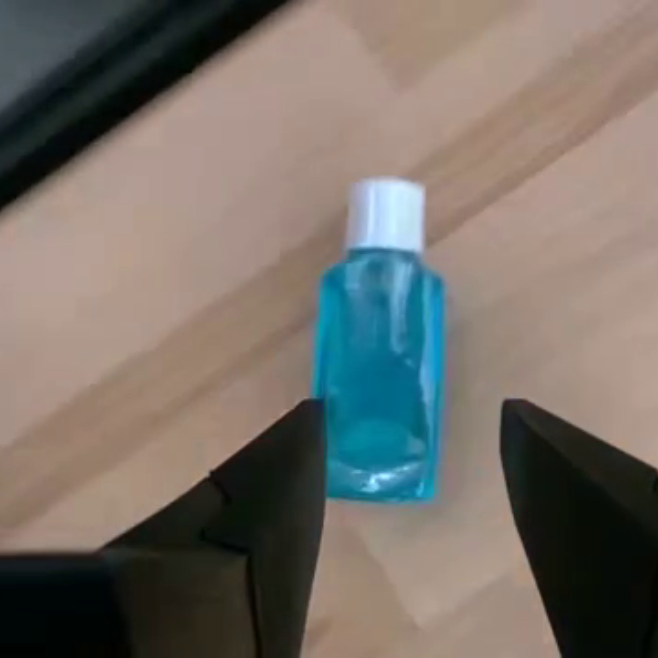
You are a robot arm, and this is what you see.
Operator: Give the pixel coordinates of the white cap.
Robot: column 386, row 216
